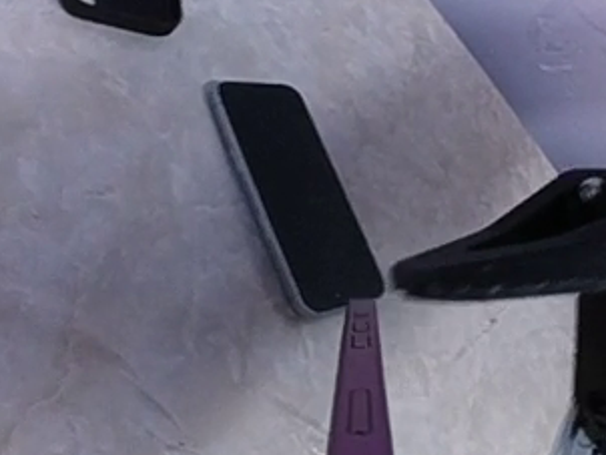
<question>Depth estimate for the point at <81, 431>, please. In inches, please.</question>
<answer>10.7 inches</answer>
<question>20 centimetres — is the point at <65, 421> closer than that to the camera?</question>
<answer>No</answer>
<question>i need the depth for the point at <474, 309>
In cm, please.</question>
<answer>47.7 centimetres</answer>
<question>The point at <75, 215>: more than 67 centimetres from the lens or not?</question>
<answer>No</answer>
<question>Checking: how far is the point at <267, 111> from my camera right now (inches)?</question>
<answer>16.5 inches</answer>
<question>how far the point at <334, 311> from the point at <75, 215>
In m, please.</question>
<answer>0.151 metres</answer>
